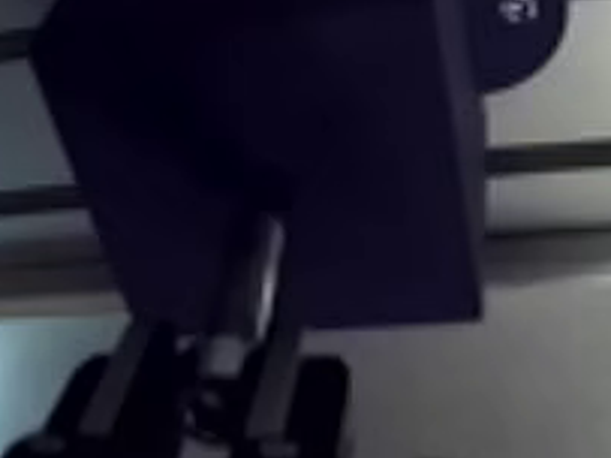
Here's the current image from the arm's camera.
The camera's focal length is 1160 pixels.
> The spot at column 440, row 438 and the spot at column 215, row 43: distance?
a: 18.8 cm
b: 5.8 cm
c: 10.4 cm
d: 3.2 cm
a
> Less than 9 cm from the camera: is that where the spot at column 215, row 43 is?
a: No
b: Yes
a
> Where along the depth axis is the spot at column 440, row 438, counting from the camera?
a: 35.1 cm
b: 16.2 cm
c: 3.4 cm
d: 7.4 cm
a
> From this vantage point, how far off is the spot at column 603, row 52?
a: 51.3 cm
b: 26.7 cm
b
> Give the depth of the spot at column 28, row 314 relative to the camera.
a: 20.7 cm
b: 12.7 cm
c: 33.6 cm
c
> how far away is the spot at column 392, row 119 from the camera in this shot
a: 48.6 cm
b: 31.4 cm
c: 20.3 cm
c
